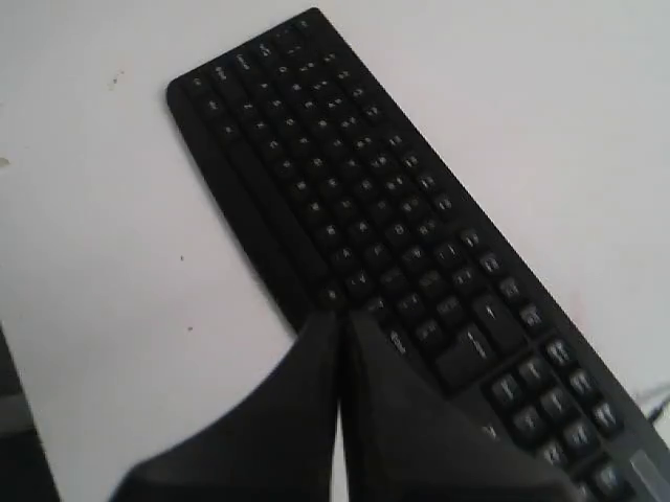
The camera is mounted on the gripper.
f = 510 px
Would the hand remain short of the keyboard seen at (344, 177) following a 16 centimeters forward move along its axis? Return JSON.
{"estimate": true}
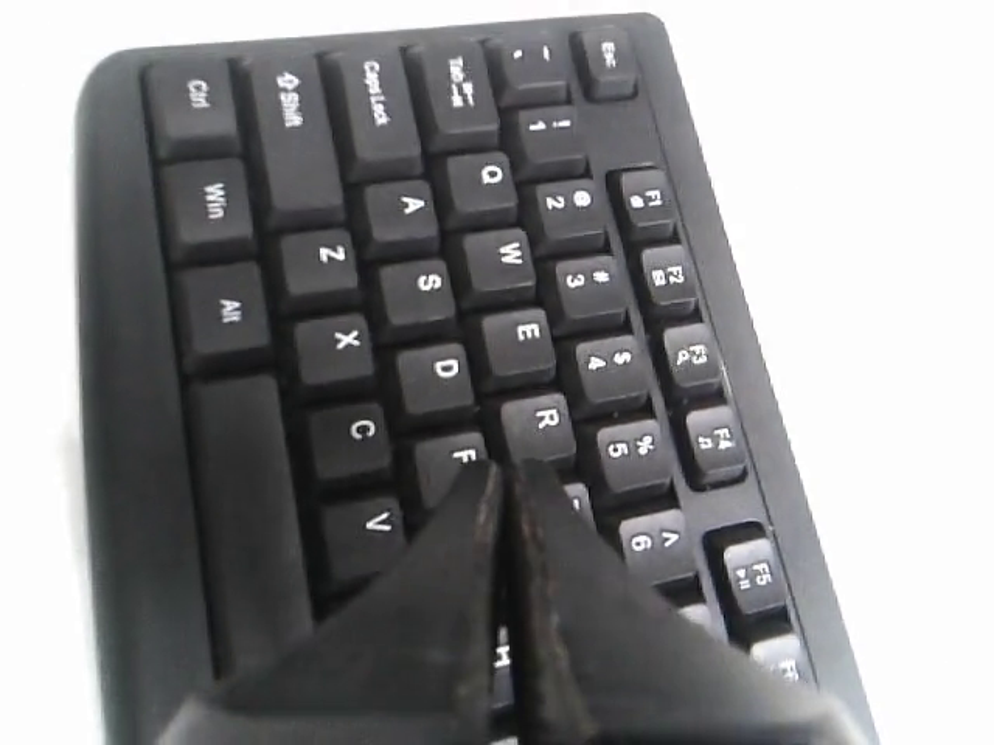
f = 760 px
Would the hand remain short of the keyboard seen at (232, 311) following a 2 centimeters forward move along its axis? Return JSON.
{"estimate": true}
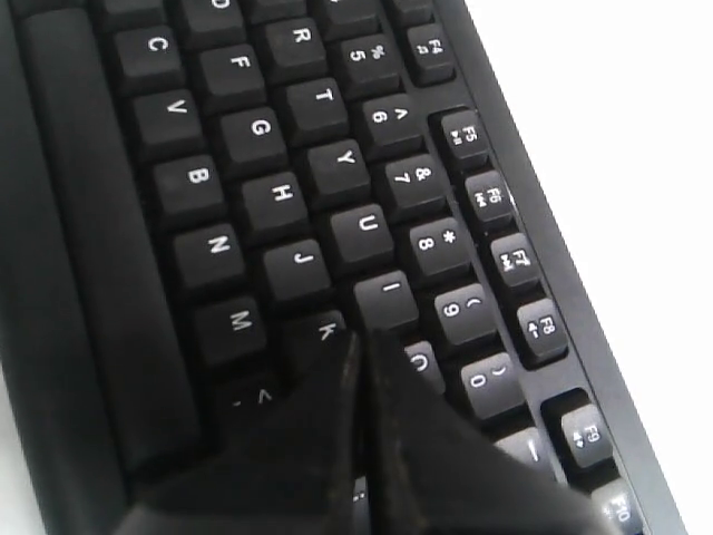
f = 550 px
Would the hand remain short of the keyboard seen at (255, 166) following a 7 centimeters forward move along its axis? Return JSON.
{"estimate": false}
